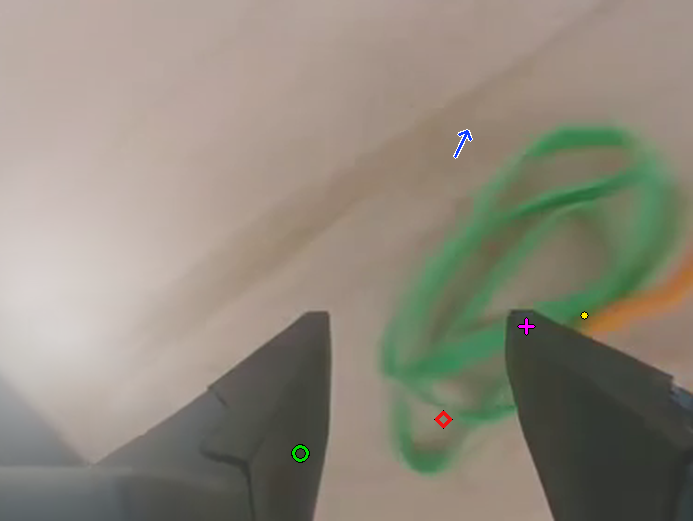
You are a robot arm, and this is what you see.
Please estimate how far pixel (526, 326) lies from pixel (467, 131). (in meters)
Straight-line distance, pixel (526, 326) to pixel (467, 131): 0.052 m.
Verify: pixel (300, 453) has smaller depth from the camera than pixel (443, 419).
yes
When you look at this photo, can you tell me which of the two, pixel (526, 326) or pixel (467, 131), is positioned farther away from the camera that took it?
Between pixel (526, 326) and pixel (467, 131), the greater distance from the camera belongs to pixel (467, 131).
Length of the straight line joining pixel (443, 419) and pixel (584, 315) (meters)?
Measured in 3D, the distance from pixel (443, 419) to pixel (584, 315) is 0.043 m.
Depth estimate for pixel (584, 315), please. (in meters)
From the viewpoint of this photo, pixel (584, 315) is 0.140 m away.
